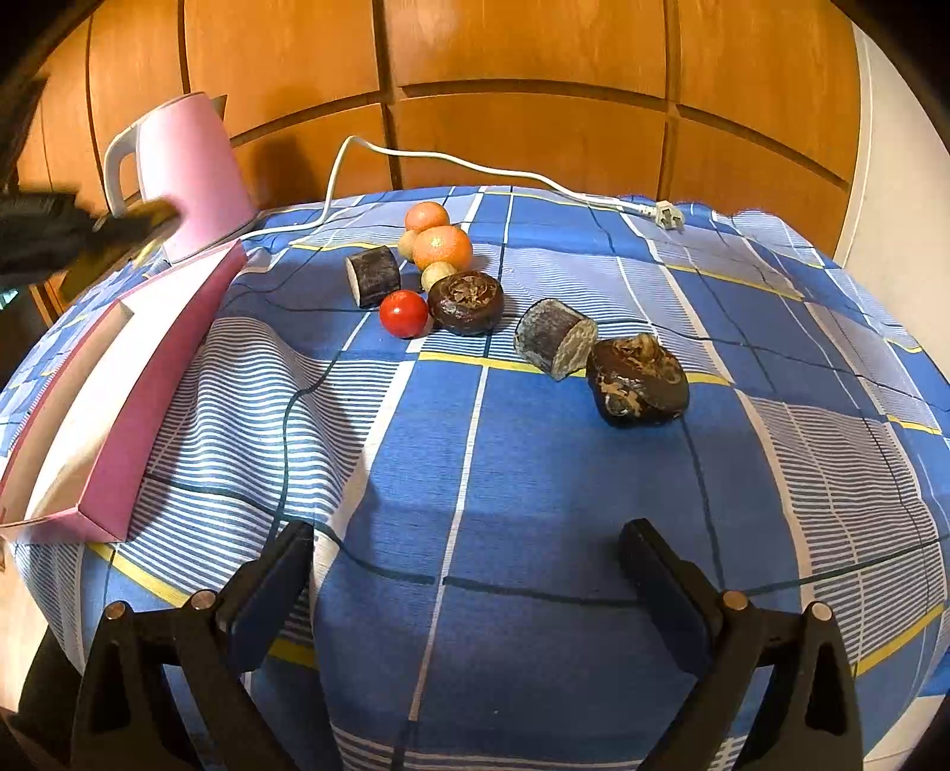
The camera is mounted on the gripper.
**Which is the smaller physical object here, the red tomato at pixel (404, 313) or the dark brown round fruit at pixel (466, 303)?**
the red tomato

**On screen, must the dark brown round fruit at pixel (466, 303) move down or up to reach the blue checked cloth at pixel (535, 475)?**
down

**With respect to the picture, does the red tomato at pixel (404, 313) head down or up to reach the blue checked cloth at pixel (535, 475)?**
down

